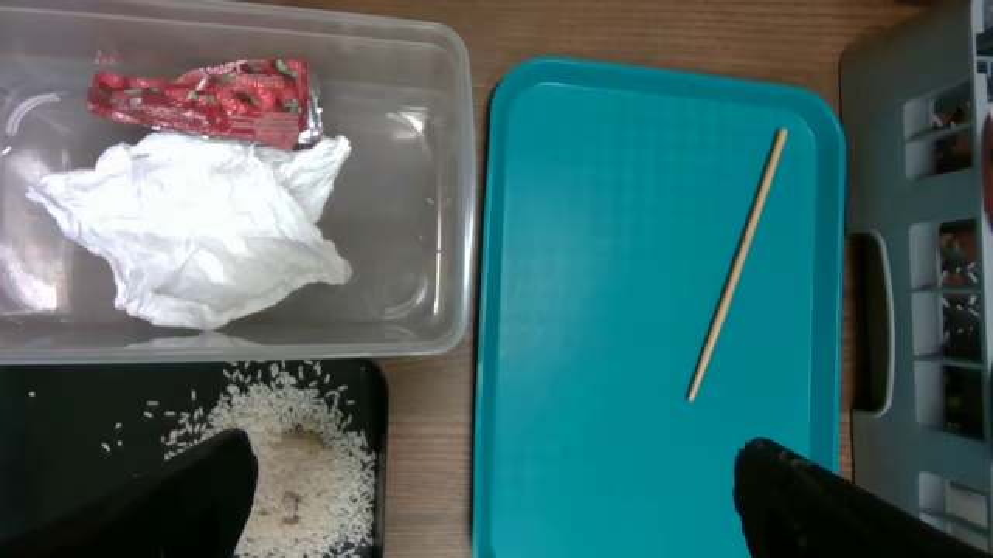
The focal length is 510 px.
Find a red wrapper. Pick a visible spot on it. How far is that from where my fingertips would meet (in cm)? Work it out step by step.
Where the fingertips would meet: pixel (492, 458), depth ≈ 9.5 cm
Red wrapper: pixel (239, 99), depth ≈ 32.0 cm
Ahead = object depth − fingertip depth = 32.0 − 9.5 = 22.5 cm
Right of the fingertips ≈ -16.4 cm
Down from the fingertips ≈ -14.9 cm
Straight-line distance = √(ahead² + right² + down²) = √(22.5² + (-16.4)² + (-14.9)²) = 31.6 cm
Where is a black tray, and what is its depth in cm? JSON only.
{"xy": [59, 471], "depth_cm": 33.3}
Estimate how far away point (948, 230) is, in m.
0.366
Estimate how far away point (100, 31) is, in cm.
27.7
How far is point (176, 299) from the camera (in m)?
0.324
